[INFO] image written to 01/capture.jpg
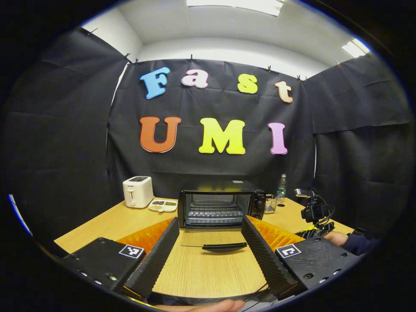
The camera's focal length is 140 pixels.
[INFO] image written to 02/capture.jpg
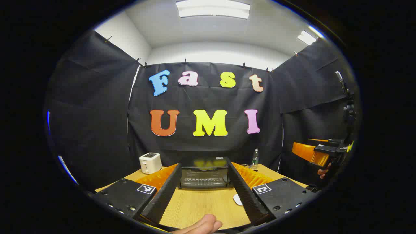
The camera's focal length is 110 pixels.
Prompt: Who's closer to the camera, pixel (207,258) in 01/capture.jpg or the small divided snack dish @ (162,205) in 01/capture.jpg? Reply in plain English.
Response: Pixel (207,258) in 01/capture.jpg, I think.

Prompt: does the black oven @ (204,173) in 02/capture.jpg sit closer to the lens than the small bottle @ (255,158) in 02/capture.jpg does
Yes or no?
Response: Yes.

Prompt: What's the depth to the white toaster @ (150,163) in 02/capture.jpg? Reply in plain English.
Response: Maybe 57.4 cm.

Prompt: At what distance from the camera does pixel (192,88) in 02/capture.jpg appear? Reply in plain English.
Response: 101.9 cm, roughly.

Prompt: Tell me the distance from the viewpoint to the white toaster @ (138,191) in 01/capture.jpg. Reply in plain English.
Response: About 58.6 cm from the camera.

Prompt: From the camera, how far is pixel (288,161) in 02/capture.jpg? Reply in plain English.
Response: 72.9 cm, roughly.

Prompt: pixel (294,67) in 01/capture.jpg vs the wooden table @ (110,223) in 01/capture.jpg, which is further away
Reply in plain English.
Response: Pixel (294,67) in 01/capture.jpg is further.

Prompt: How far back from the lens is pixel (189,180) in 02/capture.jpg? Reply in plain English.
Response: 45.2 cm.

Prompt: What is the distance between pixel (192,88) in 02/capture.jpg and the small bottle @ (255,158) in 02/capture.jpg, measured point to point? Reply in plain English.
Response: About 94.6 cm.

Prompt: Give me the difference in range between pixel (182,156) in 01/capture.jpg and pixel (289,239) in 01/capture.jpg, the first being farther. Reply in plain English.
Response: Roughly 83.7 cm farther from the camera.

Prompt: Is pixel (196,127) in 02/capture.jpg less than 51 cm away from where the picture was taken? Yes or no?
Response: No.

